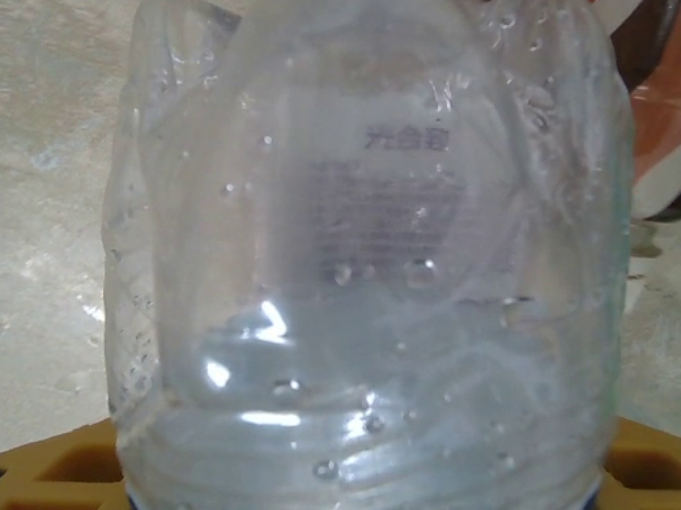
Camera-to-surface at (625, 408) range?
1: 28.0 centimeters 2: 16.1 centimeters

2

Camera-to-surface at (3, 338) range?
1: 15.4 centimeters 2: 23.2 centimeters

1

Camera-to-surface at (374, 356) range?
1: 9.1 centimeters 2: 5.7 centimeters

2

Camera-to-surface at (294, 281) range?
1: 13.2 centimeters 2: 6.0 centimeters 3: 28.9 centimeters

2

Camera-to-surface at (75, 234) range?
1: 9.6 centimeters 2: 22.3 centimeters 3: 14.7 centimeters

3

